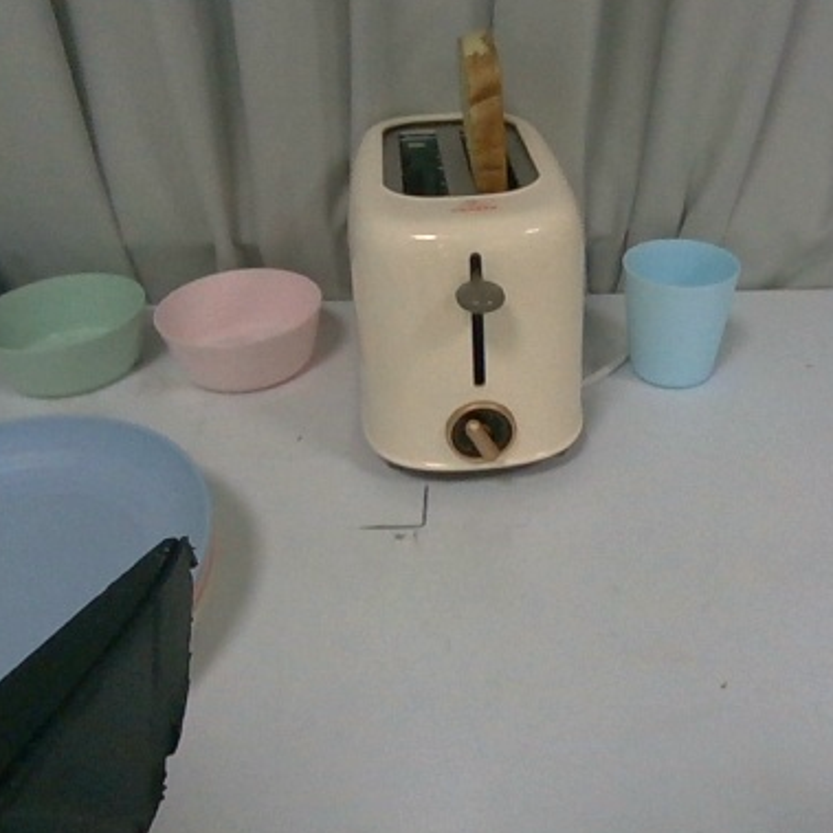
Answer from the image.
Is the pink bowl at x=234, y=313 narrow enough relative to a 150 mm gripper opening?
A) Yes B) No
A) Yes

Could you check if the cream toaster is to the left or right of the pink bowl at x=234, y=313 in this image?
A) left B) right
B) right

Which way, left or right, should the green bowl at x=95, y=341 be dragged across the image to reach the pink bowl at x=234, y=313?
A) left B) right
B) right

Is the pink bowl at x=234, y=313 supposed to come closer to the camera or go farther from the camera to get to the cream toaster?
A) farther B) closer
B) closer

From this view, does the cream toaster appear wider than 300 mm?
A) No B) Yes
A) No

